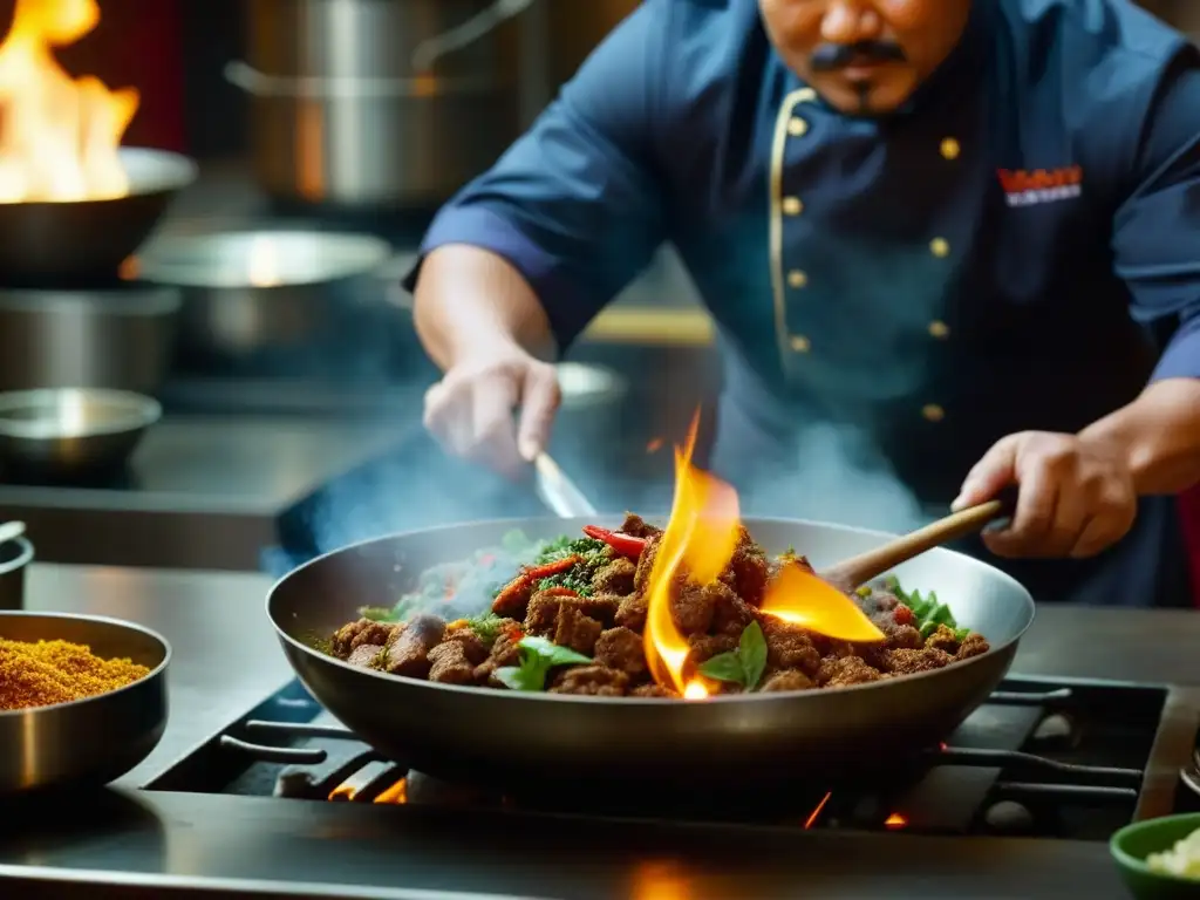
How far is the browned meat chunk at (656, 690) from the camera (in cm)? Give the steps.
Edge pixels: (630, 694), (676, 694)
Real size ~ 3.1 cm
Size in pixels = 676 - 630 = 46 px
Focal length ~ 3230 px
Distance from the camera = focal length * real size / size in pixels = 3230 * 3.1 / 46 = 217.7 cm
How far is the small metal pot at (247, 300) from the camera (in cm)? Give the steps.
Edge pixels: (134, 258), (389, 256)
Real size ~ 28.2 cm
Size in pixels = sqrt((389 - 134)**2 + (258 - 256)**2) = 255 px
Distance from the camera = focal length * real size / size in pixels = 3230 * 28.2 / 255 = 357.2 cm
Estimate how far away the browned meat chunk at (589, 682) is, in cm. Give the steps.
Edge pixels: (550, 686), (629, 689)
Real size ~ 5.2 cm
Size in pixels = sqrt((629 - 550)**2 + (689 - 686)**2) = 79 px
Distance from the camera = focal length * real size / size in pixels = 3230 * 5.2 / 79 = 212.6 cm
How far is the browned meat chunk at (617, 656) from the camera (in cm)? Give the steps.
Edge pixels: (594, 654), (645, 654)
Real size ~ 3.4 cm
Size in pixels = 645 - 594 = 51 px
Distance from the camera = focal length * real size / size in pixels = 3230 * 3.4 / 51 = 215.3 cm
